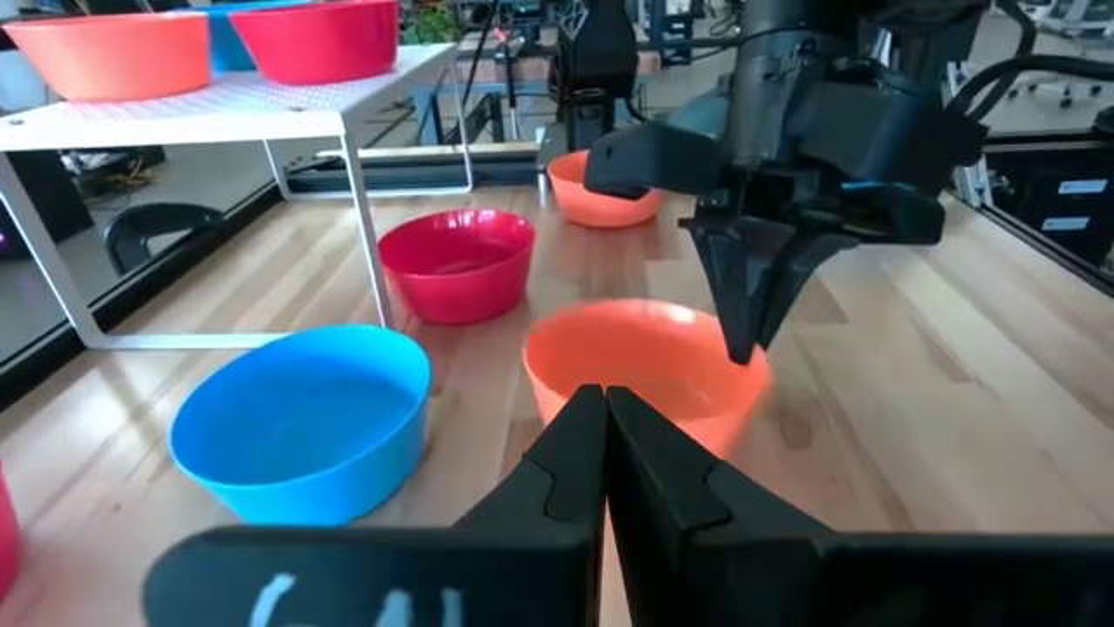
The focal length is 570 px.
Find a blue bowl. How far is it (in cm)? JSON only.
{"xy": [300, 427], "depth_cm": 31.1}
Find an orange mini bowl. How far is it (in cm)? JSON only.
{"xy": [594, 209], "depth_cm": 51.7}
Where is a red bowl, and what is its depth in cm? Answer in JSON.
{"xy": [455, 253], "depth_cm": 46.1}
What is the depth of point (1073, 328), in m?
0.362
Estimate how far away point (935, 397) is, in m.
0.310
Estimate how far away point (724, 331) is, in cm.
28.2
